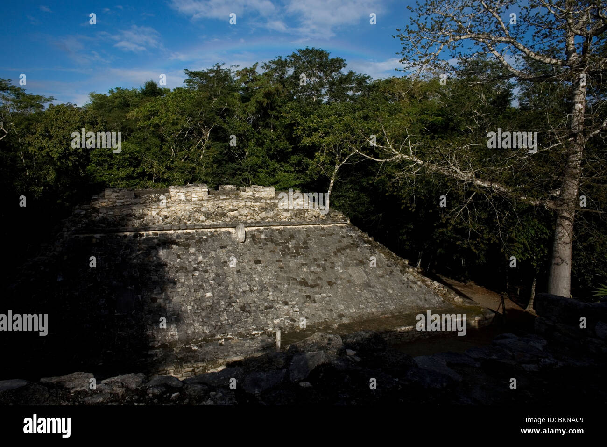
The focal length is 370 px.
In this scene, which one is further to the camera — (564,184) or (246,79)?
(246,79)

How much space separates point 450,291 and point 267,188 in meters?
8.75

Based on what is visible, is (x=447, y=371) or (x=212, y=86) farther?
(x=212, y=86)

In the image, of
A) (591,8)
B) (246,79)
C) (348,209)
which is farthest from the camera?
(246,79)

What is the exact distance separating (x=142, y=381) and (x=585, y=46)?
520 inches

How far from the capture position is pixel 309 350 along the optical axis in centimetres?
468

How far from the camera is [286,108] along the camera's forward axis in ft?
102

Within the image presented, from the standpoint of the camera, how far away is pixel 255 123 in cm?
3575

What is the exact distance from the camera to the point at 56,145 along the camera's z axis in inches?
1099

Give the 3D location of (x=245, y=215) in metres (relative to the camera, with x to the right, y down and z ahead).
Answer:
(-2.30, -0.30, 14.73)

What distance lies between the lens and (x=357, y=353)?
4953 mm

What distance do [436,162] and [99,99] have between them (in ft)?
189

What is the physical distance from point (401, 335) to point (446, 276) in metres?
16.2

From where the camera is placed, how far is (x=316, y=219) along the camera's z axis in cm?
1591

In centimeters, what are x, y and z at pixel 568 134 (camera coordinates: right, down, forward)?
(758, -255, 1067)

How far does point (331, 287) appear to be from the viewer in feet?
44.5

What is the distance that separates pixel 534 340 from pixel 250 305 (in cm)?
813

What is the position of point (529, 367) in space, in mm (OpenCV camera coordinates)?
(3017, 1921, 4969)

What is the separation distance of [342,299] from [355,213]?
54.7 feet

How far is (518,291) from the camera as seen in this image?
23.5 m

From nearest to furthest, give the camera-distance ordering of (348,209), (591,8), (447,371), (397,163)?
(447,371)
(591,8)
(397,163)
(348,209)

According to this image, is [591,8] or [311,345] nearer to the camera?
[311,345]

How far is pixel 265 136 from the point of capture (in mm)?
33000
